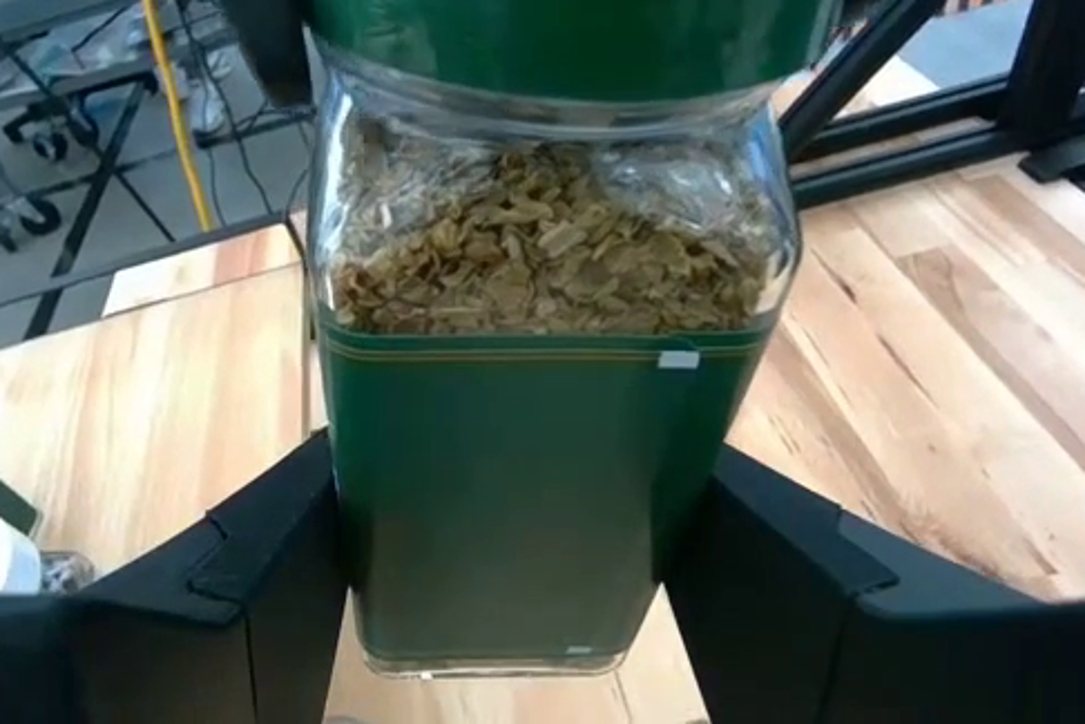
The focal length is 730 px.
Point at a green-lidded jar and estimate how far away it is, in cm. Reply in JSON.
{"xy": [557, 235], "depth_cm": 6.3}
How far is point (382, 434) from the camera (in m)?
0.076
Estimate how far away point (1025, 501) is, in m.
0.361
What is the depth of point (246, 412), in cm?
32.9
